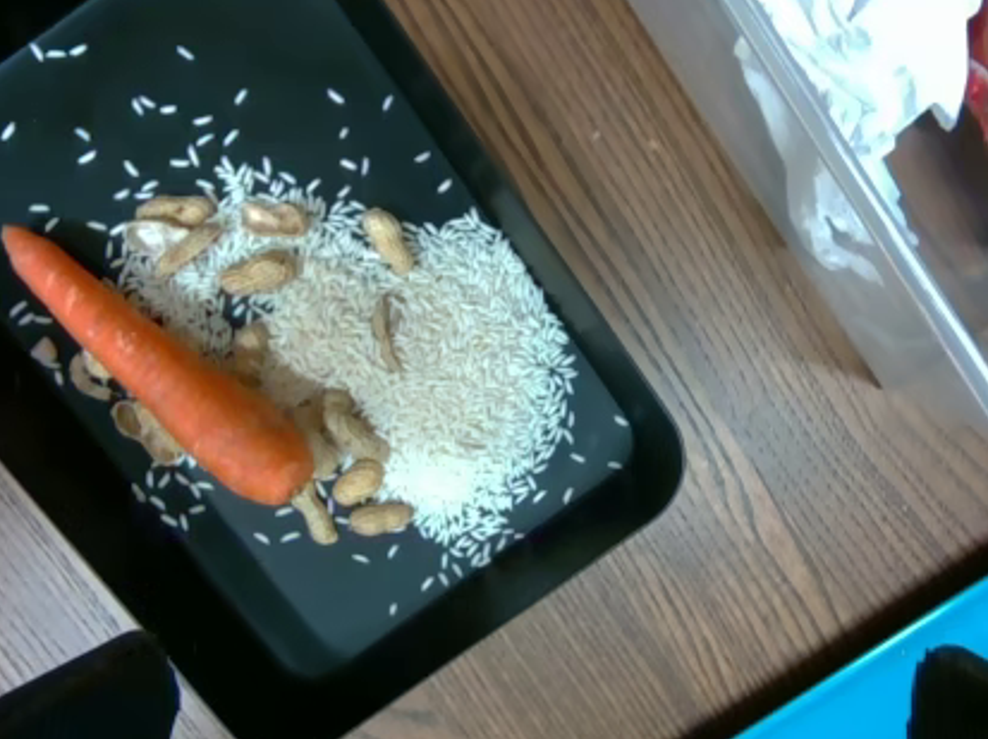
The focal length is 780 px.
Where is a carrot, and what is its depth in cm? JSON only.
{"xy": [242, 438], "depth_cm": 26.2}
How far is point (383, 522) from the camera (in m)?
0.298
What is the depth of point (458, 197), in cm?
28.6
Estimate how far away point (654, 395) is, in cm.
28.3
